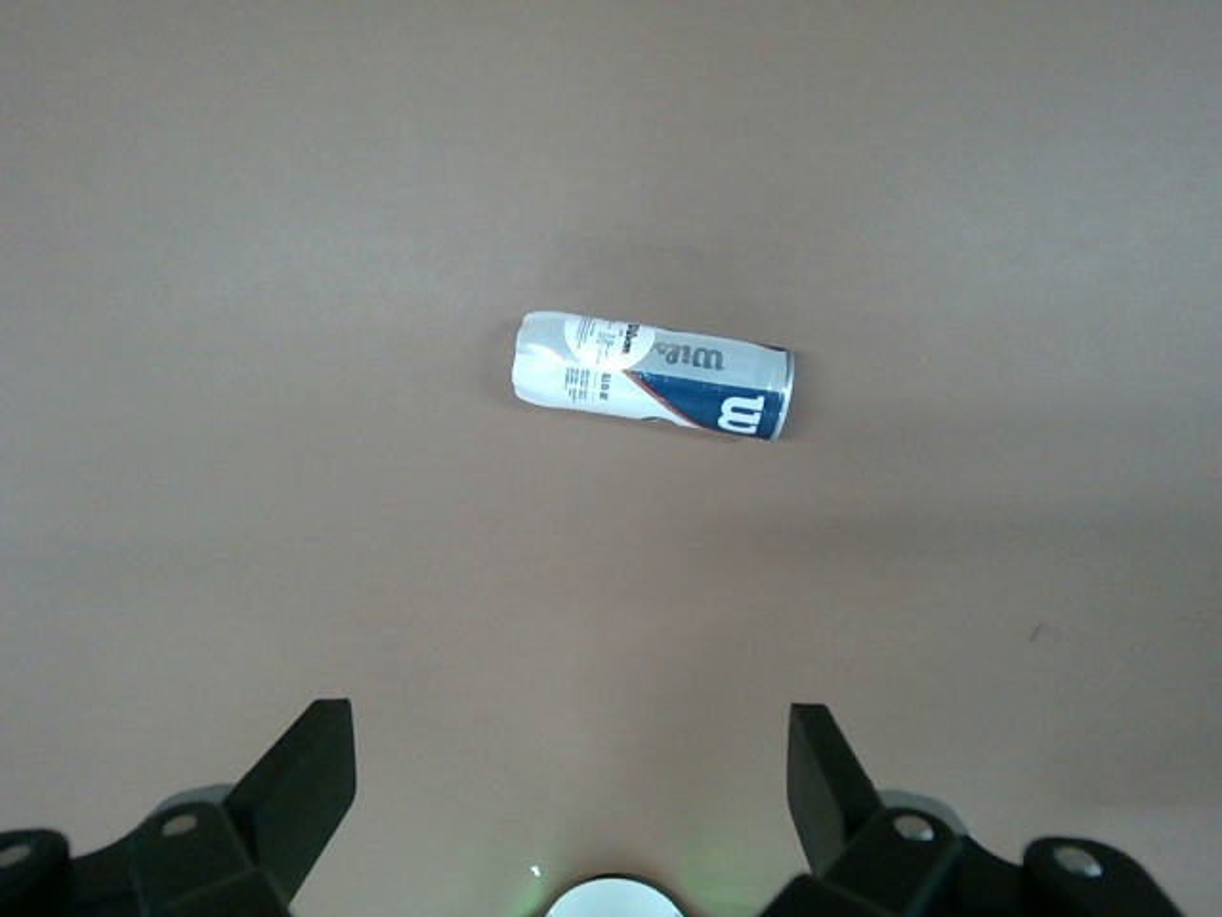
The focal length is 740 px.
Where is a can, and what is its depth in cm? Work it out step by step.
Position in the image: (587, 363)
Opposite edges: (516, 354), (788, 394)
Size in pixels = sqrt((788 - 516)^2 + (394 - 354)^2) = 275 px
Physical size ≈ 20.7 cm
Depth = focal length * physical size / size in pixels = 740 * 20.7 / 275 = 55.7 cm
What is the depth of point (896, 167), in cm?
59.2
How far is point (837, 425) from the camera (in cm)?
63.2
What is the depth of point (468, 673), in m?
0.682
